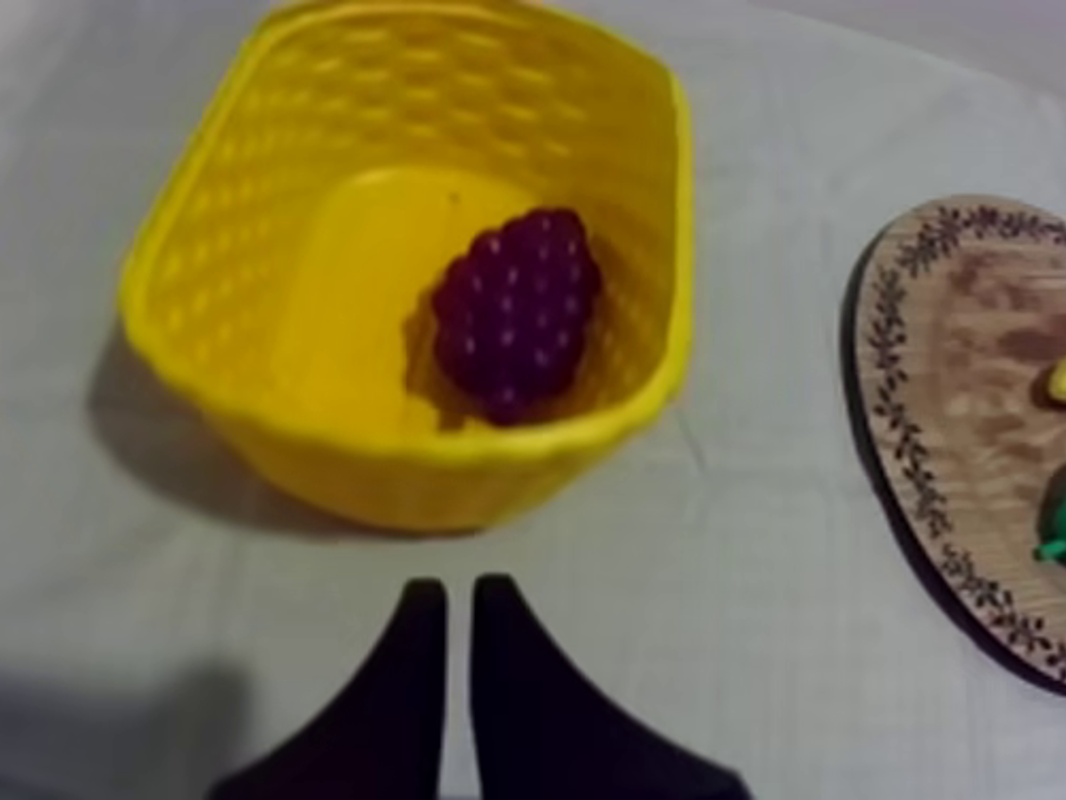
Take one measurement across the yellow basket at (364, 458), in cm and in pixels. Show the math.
Physical size ≈ 19.1 cm
Edge pixels: (122, 267), (692, 267)
Size in pixels = 692 - 122 = 570 px
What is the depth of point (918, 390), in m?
0.368
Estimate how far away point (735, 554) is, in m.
0.335
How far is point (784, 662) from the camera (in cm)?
31.1
